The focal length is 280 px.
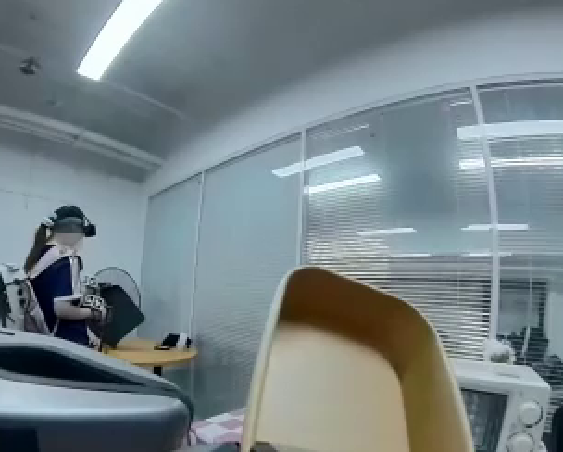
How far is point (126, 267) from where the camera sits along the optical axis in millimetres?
2861

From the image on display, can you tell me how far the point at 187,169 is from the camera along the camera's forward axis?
109.89 inches

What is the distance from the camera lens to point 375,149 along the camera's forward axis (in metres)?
1.656

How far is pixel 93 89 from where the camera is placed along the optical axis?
103.58 inches

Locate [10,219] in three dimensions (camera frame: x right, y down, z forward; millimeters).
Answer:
(-2617, -252, 2091)

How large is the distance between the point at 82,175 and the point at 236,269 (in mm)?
2204

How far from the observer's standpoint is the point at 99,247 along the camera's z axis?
269.4cm

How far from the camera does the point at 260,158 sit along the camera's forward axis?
2.212 m

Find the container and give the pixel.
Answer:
(354, 380)

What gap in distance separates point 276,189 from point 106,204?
2.115m

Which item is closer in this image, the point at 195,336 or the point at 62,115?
the point at 195,336

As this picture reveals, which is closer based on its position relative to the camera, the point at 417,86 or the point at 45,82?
the point at 417,86

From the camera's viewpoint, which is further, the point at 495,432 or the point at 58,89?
the point at 58,89

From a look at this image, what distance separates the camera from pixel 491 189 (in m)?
1.220

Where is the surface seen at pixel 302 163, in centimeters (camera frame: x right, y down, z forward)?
(14.4, -41.8, 194.3)

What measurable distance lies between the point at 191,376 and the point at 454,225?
2229mm

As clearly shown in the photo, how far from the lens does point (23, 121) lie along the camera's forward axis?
1.967m

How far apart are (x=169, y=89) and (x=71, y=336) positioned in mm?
2832
